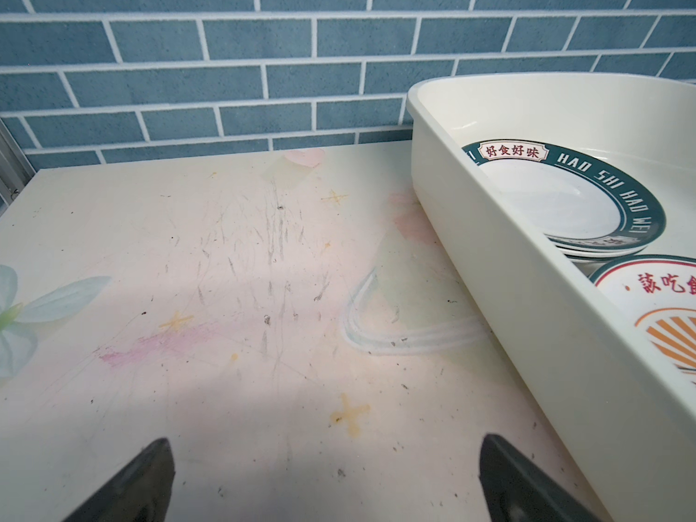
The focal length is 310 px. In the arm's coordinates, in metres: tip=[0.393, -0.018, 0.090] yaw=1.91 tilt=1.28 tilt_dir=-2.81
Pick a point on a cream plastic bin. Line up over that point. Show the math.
Cream plastic bin: at (668, 462)
Spot straight below the gripper: (317, 517)
Error right in the picture ≈ 0.120 m
Error up in the picture ≈ 0.000 m
Picture right, in the arm's axes = (cos(yaw), sin(yaw)) = (cos(1.91), sin(1.91)) = (-0.333, 0.943)
Picture up, in the arm's axes = (-sin(yaw), cos(yaw)) = (-0.943, -0.333)
Move = error right × picture right + error up × picture up = 0.120 × (-0.333, 0.943) + 0.000 × (-0.943, -0.333) = (-0.040, 0.113) m
Goal = tip + move = (0.393, -0.018) + (-0.040, 0.113) = (0.353, 0.095) m
Distance to move = √((-0.040)² + 0.113²) = 0.120 m
Lined up already (within 0.02 m)? 0.120 ≥ 0.02, so no
